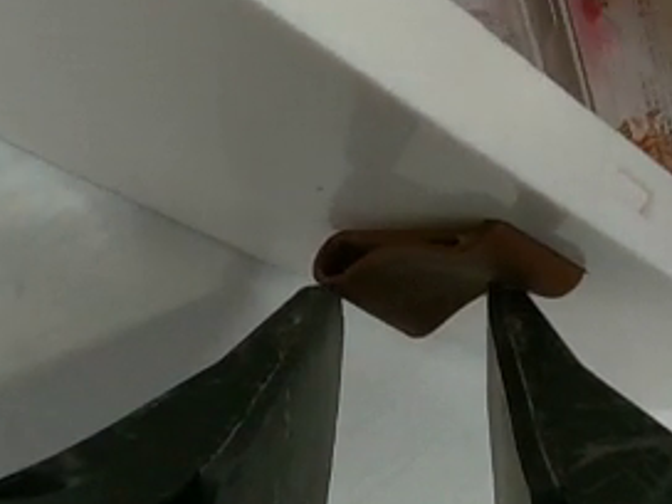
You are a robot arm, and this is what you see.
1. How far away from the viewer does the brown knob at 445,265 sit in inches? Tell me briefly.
The camera is 5 inches from the brown knob at 445,265.
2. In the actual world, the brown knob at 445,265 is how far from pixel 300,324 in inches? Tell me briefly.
About 1 inch, straight-line.
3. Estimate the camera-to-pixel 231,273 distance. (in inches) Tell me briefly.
Its depth is about 7 inches.
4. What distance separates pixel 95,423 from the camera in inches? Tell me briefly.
The camera is 6 inches from pixel 95,423.
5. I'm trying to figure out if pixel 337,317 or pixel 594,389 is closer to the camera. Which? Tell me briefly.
Going with pixel 594,389.
